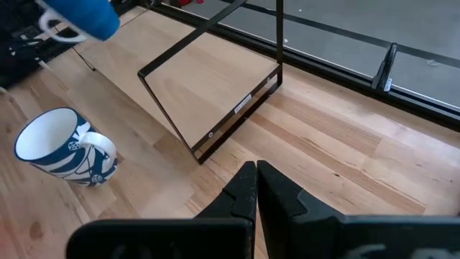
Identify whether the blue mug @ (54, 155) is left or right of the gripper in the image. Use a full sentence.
To bring the tool in line with the blue mug @ (54, 155), nudge it left.

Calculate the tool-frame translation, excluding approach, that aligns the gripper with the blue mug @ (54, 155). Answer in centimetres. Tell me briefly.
Move 22.6 cm left and 6.9 cm down.

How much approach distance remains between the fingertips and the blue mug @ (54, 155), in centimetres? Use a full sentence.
In the pointing direction, the distance still to close between the jaws and the blue mug @ (54, 155) is 15.2 cm.

